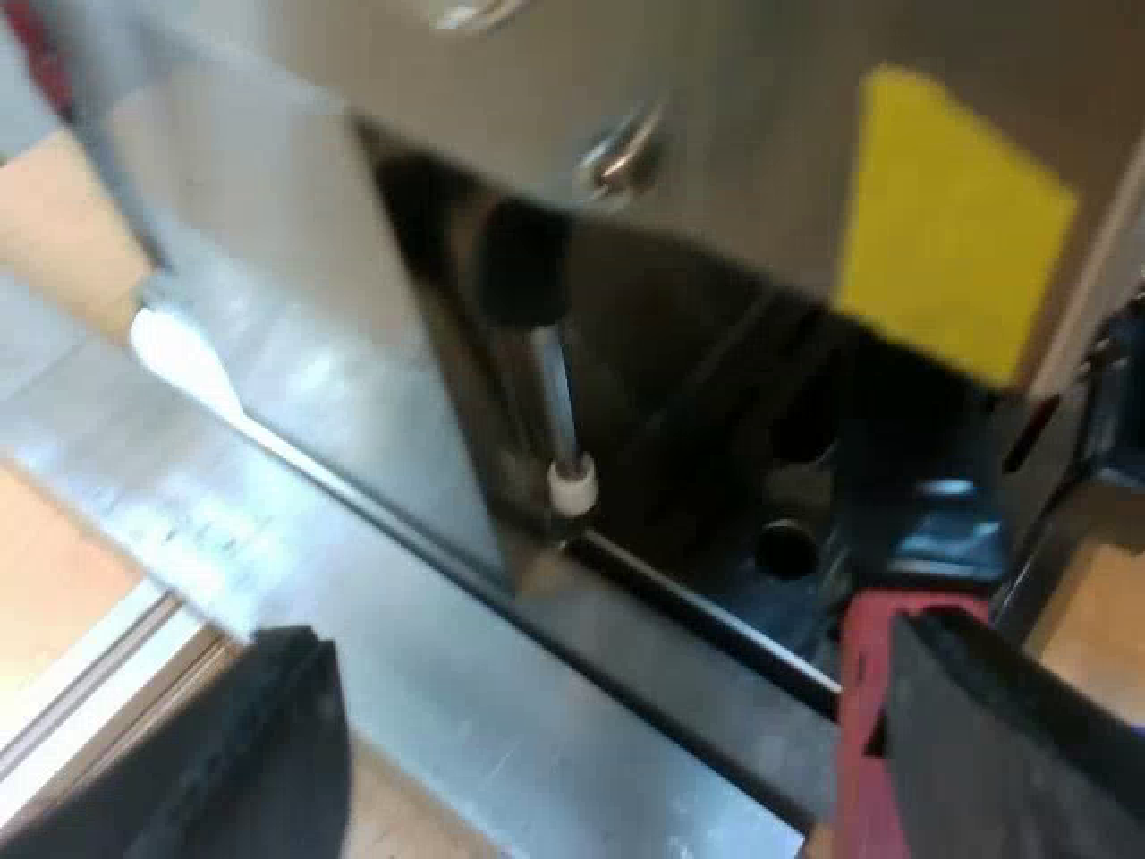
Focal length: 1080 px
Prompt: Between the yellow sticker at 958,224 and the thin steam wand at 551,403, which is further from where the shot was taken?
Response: That would be the thin steam wand.

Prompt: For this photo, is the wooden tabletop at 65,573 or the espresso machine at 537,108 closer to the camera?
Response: Looks like the espresso machine.

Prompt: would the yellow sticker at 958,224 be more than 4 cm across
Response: nope

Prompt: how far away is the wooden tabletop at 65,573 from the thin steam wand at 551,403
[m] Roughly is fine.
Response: Just about 0.21 m.

